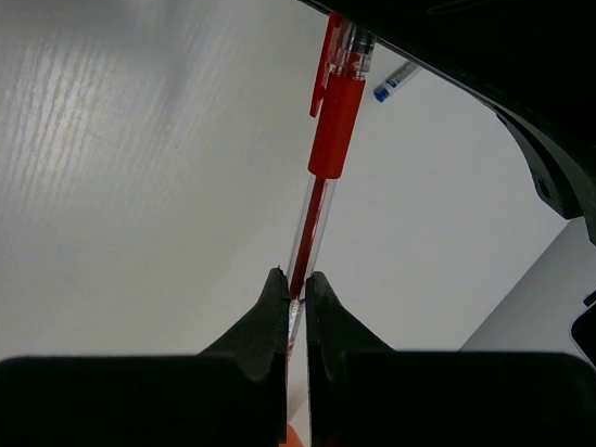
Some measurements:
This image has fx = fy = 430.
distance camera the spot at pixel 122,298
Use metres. 0.310 m
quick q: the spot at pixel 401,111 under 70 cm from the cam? yes
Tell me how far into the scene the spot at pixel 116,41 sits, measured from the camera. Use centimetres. 21.0 cm
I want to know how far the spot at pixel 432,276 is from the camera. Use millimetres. 507 mm
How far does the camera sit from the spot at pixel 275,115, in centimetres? 27.7 cm
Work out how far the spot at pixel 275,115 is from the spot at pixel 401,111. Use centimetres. 10.7 cm
